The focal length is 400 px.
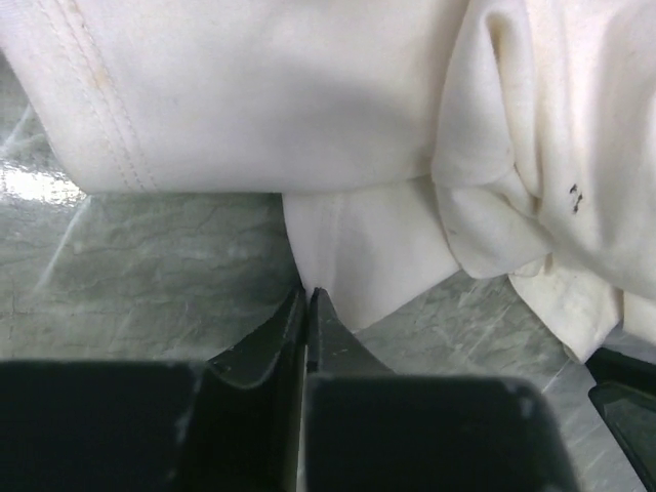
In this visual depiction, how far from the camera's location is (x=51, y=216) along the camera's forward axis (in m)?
0.113

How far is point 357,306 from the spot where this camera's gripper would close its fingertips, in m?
0.019

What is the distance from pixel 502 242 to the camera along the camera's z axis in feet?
0.470

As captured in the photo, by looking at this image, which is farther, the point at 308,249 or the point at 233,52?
the point at 308,249

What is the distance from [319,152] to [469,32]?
49 mm

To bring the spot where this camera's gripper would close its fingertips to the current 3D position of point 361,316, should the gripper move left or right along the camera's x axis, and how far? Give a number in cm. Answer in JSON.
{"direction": "right", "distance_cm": 1.9}

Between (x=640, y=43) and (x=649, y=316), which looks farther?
(x=649, y=316)

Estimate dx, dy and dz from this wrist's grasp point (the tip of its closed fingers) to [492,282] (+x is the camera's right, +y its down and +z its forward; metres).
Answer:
(0.085, -0.002, 0.040)

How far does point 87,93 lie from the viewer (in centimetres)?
9.1

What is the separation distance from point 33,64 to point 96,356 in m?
0.091

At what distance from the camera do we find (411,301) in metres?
0.175

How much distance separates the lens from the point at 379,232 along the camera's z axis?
14.7 cm

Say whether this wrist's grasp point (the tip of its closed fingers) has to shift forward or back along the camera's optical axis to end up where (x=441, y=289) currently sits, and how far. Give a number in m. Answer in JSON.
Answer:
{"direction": "forward", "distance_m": 0.030}

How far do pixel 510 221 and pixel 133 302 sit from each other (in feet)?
0.432

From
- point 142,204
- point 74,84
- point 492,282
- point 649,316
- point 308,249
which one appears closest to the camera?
point 74,84

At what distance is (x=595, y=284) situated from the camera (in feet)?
0.664

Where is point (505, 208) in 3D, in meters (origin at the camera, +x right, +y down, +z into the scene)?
(0.062, -0.014, 0.137)

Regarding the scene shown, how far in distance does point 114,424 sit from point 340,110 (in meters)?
0.097

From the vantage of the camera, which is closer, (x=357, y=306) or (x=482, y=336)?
(x=357, y=306)

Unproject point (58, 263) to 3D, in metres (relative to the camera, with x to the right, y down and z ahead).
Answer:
(-0.080, 0.005, 0.119)

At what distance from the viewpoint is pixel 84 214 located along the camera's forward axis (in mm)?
116

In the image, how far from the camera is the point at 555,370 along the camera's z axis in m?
0.239

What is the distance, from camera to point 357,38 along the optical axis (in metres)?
0.103

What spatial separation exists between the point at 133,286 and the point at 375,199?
0.086 m

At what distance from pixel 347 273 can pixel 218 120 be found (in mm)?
73

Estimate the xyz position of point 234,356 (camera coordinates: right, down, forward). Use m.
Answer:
(-0.019, 0.022, 0.083)

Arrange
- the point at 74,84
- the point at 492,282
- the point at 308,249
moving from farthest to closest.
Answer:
1. the point at 492,282
2. the point at 308,249
3. the point at 74,84
